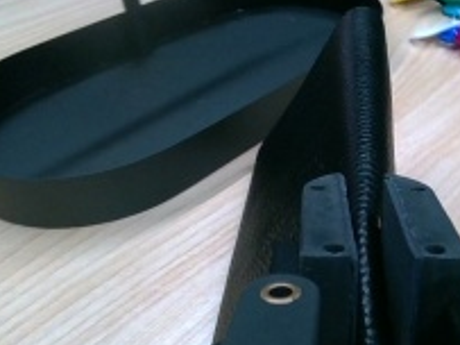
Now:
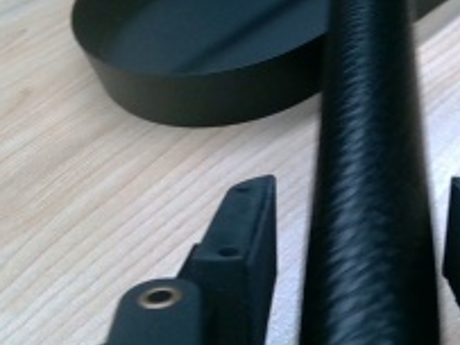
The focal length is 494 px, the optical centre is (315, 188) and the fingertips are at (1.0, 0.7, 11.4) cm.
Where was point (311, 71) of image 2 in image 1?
[173, 176]
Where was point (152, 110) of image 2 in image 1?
[8, 210]
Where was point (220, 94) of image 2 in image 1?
[79, 196]
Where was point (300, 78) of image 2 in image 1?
[161, 182]
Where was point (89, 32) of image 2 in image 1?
out of view
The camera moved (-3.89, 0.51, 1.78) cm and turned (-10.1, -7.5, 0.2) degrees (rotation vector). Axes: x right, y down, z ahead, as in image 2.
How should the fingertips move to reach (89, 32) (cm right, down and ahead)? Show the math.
Match in image 1: out of view, so can't triangulate
Depth by eye: about 25.9 cm
Right of the camera: about -12.0 cm
Down from the camera: about -8.2 cm
Offset = (right, down, depth) - fingertips = (-12.0, -8.2, 25.9) - (1.0, 0.7, 11.4) = (-13.0, -8.9, 14.5) cm
Would the fingertips close on that exact spot? no
